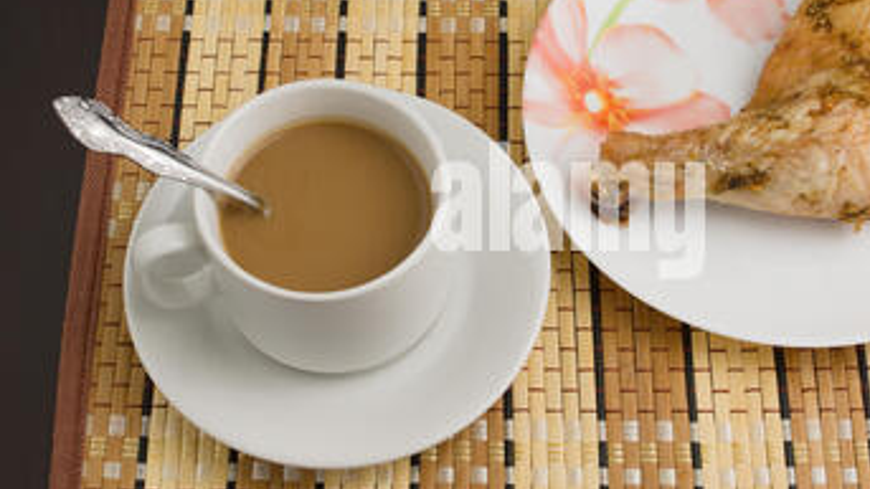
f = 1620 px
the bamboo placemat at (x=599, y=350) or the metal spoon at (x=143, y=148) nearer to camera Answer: The closer one is the metal spoon.
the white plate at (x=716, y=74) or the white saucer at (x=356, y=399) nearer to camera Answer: The closer one is the white saucer.
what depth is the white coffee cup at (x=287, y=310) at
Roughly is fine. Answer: The white coffee cup at (x=287, y=310) sits about 54 centimeters away.
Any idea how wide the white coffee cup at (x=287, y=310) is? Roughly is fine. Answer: Approximately 10 centimeters.
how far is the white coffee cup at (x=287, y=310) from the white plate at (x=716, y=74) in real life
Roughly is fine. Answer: About 23 centimeters apart.
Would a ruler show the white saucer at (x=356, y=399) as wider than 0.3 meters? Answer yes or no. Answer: No
